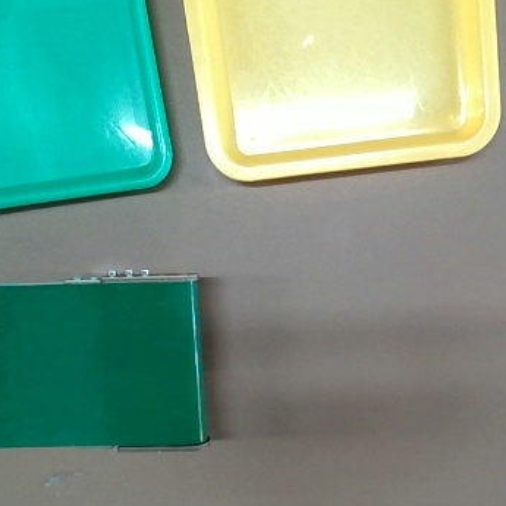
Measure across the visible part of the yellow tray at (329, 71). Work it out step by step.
Actual span ≈ 26.4 cm
Opposite edges: (195, 76), (497, 59)
Span in the image = √((497 - 195)² + (76 - 59)²) = 302 px
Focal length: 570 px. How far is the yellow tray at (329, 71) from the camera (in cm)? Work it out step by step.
Depth = focal length × actual span / span in the image = 570 × 26.4 / 302 = 49.8 cm
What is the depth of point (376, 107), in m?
0.521
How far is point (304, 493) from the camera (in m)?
0.596
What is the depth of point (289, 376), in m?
0.571
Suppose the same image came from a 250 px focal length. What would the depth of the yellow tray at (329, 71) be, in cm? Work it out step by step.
Depth = focal length × actual span / span in the image = 250 × 26.4 / 302 = 21.9 cm
